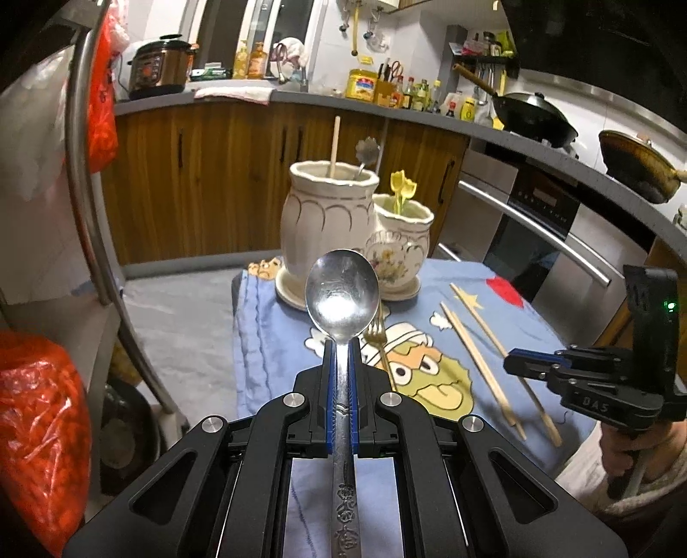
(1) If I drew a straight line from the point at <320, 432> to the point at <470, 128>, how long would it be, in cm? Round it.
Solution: 80 cm.
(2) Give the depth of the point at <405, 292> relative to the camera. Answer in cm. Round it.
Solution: 32 cm.
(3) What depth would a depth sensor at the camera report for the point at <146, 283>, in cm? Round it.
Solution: 97 cm.
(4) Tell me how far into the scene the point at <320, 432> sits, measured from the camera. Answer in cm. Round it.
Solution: 7 cm.
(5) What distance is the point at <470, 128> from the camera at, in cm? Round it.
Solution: 59 cm.
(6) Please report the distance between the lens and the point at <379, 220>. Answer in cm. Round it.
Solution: 27 cm.
